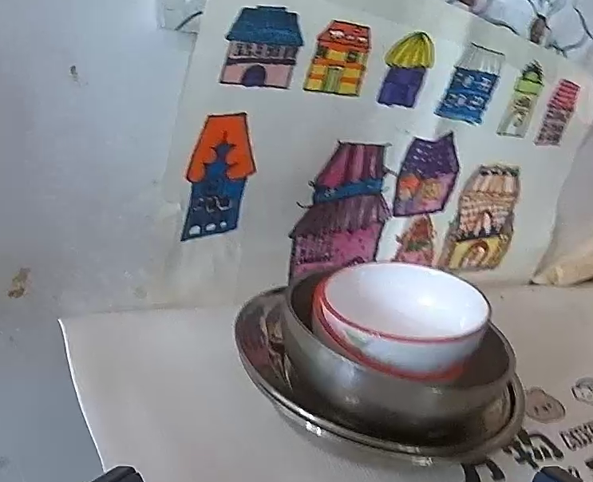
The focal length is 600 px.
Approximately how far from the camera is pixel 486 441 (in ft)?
0.893

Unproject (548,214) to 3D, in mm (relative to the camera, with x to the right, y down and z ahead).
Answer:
(237, -30, 532)

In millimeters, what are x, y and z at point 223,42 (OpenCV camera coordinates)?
(-42, -112, 323)

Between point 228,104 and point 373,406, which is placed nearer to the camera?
point 373,406

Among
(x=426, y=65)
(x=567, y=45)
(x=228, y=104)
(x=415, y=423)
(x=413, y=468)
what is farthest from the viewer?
(x=567, y=45)

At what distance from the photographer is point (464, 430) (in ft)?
0.909

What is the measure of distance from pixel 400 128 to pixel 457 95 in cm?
5.4

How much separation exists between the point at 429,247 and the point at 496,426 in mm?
205

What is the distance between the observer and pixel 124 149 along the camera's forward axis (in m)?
0.324

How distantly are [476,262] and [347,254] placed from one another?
0.139 meters

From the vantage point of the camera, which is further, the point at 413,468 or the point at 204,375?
the point at 204,375

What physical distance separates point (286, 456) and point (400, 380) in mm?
70

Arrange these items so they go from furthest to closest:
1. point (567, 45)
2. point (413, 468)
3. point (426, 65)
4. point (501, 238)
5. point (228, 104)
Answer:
1. point (501, 238)
2. point (567, 45)
3. point (426, 65)
4. point (228, 104)
5. point (413, 468)

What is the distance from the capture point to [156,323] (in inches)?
13.93

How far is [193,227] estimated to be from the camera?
1.201ft

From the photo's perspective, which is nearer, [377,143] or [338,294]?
[338,294]

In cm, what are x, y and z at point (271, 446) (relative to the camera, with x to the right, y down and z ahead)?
(-1.3, 10.2, 28.5)

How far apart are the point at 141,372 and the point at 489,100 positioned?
0.321 m

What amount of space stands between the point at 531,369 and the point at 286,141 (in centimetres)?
24.1

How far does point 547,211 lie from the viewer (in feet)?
1.743

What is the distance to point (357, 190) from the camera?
416mm

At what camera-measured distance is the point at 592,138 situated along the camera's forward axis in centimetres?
52.5

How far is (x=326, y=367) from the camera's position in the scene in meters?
0.270
